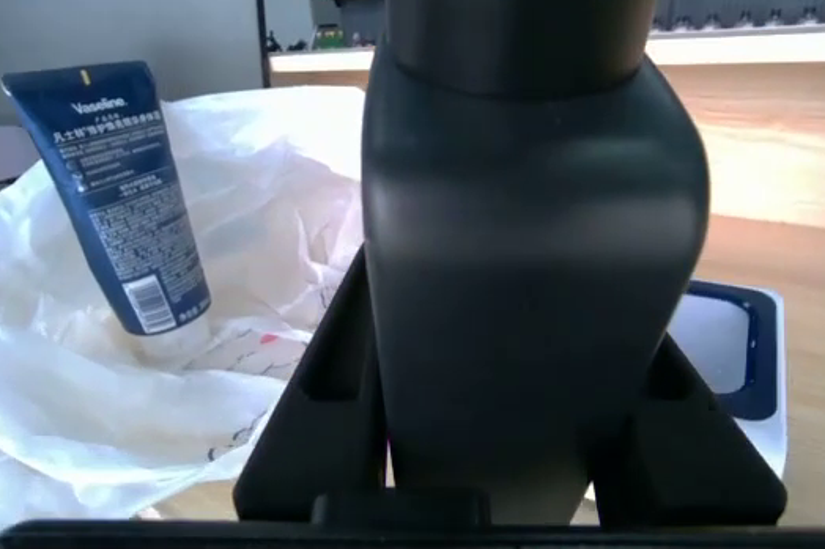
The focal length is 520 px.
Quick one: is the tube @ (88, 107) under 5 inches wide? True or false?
true
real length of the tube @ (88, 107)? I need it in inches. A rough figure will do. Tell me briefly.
Roughly 8 inches.
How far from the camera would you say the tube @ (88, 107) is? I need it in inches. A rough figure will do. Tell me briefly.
Roughly 13 inches from the viewpoint.
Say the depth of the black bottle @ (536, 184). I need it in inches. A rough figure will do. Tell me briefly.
Roughly 2 inches.
